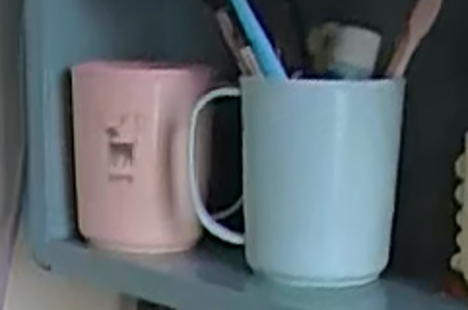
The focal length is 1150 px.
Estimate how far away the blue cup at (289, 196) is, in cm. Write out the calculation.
Endpoints: (187, 181), (397, 181)
Actual size ≈ 10.2 cm
Apparent size = 397 − 187 = 210 px
Distance from the camera = focal length × actual size ÷ apparent size = 1150 × 10.2 ÷ 210 = 55.9 cm
